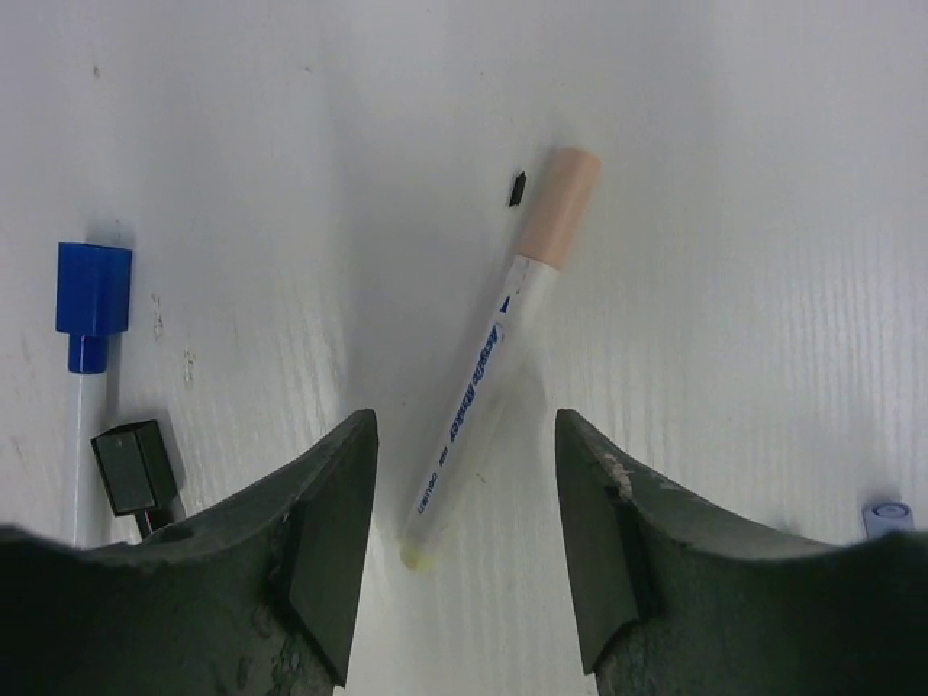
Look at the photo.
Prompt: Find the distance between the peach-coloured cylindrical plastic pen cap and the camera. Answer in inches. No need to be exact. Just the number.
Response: 6

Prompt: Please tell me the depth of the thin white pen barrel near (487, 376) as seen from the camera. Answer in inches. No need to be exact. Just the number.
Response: 6

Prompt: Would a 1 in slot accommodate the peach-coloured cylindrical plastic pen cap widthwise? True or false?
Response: true

